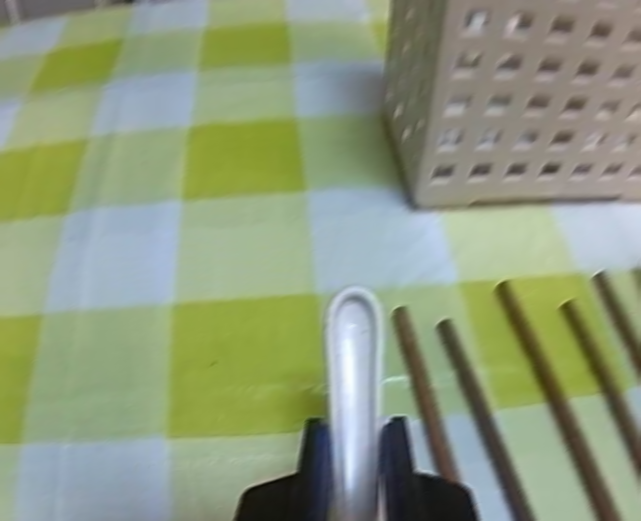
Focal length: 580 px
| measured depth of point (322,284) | 22.6 centimetres. |
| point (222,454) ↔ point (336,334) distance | 7.2 centimetres. |
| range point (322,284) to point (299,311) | 1.6 centimetres. |
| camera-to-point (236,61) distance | 33.6 centimetres. |
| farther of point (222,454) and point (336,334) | Point (222,454). |
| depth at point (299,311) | 21.8 centimetres. |
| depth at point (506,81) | 20.0 centimetres. |
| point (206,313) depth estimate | 21.7 centimetres. |
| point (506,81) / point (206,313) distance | 14.3 centimetres. |
